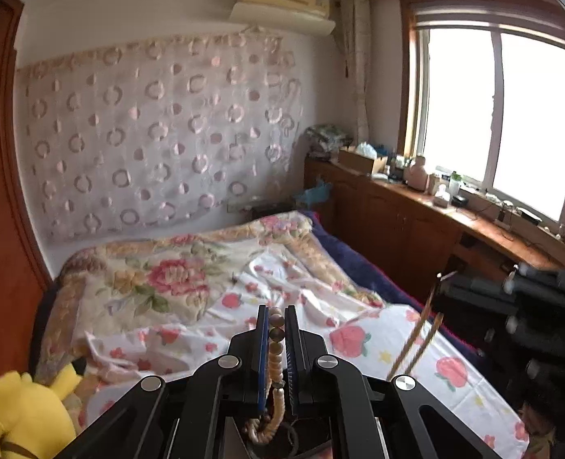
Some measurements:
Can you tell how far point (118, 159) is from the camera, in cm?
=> 150.5cm.
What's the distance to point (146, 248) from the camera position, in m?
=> 1.153m.
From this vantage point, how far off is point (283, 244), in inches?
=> 49.6in.
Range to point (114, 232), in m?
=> 1.682m.
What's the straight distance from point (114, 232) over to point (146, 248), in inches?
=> 33.1in.
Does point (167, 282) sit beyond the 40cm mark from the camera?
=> Yes.
